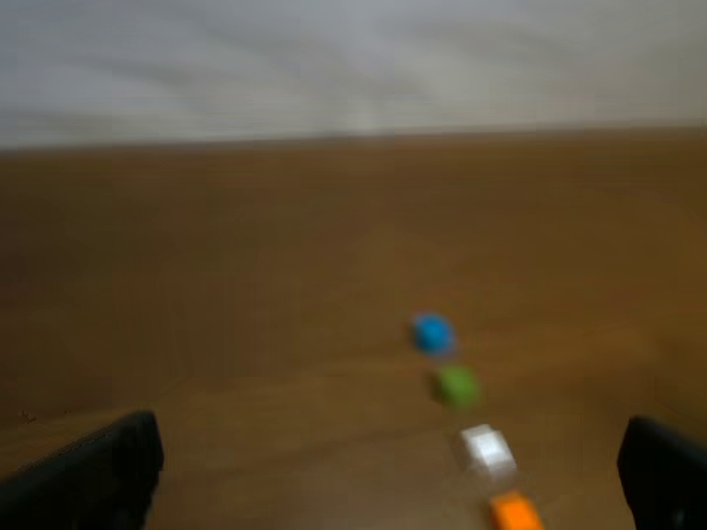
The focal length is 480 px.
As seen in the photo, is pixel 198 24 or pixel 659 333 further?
pixel 198 24

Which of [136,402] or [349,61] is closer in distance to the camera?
[136,402]

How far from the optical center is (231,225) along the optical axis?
58.1cm

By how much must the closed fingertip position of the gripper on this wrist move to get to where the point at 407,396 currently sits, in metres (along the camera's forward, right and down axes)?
(0.354, 0.045, 0.089)

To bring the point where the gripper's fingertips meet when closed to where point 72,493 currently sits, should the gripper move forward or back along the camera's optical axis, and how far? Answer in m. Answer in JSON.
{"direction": "back", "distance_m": 0.019}

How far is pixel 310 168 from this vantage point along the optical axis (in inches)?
26.56

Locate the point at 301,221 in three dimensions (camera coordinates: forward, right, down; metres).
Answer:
(0.599, -0.064, -0.054)

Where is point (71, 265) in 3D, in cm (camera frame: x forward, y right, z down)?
(51.3, -29.2, 0.1)

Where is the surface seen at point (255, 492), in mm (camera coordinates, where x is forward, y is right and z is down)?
(379, -76, 179)

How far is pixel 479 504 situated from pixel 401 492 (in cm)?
6.6

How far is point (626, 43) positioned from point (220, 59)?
0.616 meters

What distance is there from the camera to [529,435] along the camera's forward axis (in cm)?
43.4

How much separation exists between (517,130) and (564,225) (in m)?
0.235

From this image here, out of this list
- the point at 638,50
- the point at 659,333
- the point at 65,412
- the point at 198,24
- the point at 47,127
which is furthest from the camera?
the point at 638,50

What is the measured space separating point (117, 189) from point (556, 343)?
547 millimetres

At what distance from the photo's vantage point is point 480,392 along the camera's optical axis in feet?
1.511

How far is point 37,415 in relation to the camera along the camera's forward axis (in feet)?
1.331

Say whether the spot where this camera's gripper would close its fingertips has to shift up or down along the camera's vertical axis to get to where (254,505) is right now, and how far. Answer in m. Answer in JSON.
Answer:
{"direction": "down", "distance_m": 0.150}

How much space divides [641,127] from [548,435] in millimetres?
708

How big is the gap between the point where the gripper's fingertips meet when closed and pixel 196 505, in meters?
0.334

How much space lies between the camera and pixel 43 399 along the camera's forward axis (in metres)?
0.416

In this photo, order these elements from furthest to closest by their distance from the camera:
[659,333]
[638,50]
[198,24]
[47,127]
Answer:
[638,50], [47,127], [198,24], [659,333]

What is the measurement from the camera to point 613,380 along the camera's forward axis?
19.10 inches

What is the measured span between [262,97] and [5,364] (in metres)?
0.430

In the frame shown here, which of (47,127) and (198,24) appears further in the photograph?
(47,127)

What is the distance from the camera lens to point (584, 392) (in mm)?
471

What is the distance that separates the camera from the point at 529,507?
15.25 inches
